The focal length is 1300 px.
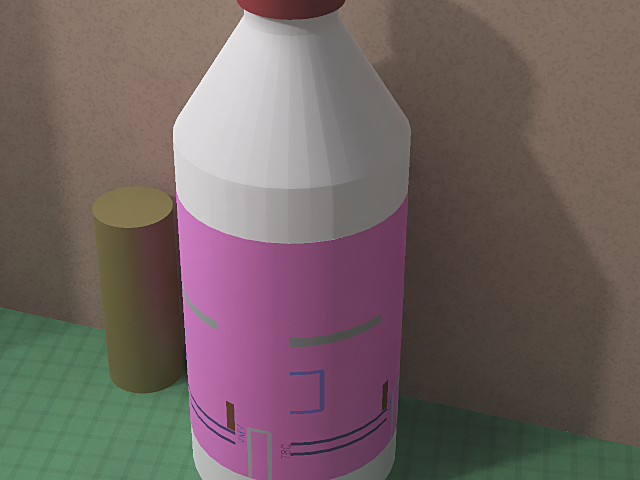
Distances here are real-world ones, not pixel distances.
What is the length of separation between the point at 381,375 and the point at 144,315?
0.094m

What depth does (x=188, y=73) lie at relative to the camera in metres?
0.426

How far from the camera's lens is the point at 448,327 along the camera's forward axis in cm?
44.5

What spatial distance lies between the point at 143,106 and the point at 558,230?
0.144 m

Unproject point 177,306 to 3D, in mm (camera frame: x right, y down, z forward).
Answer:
(-50, 24, 461)

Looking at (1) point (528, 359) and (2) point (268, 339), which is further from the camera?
(1) point (528, 359)

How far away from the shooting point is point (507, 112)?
39.6cm

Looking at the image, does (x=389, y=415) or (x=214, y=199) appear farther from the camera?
(x=389, y=415)

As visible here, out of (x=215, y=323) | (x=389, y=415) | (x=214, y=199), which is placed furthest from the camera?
(x=389, y=415)

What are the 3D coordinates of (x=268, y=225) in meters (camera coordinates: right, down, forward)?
(-0.014, -0.004, 0.357)

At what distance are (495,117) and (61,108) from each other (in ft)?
0.502

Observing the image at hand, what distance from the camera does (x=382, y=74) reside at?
1.323 feet

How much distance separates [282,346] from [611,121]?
118 mm

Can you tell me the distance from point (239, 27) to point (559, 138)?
105mm

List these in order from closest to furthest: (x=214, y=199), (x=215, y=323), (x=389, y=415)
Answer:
(x=214, y=199) < (x=215, y=323) < (x=389, y=415)

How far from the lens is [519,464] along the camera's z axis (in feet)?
1.436

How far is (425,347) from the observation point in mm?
453

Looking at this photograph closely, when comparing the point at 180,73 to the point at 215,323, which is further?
the point at 180,73

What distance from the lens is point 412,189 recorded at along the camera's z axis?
1.382 ft

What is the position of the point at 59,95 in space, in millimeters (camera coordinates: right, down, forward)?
(-90, -50, 448)

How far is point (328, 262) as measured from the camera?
0.364 meters

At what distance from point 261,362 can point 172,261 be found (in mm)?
79

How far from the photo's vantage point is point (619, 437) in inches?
17.54
